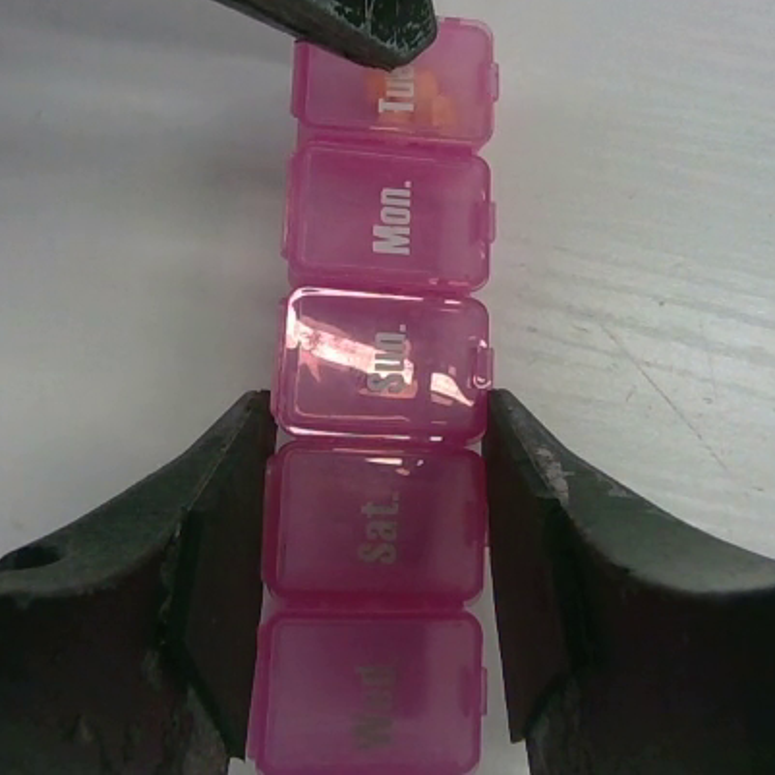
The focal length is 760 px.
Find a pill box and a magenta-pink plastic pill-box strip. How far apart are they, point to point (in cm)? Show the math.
Pill box: at (372, 364), depth ~ 13.5 cm
Magenta-pink plastic pill-box strip: at (372, 677), depth ~ 12.6 cm
Difference in the image plane ~ 5.2 cm
Depth difference = 13.5 - 12.6 = 0.9 cm
Distance = sqrt(difference in the image plane**2 + depth difference**2) = sqrt(5.2**2 + 0.9**2) = 5.3 cm
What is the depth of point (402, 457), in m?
0.133
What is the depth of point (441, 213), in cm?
14.1
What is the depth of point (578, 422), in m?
0.153
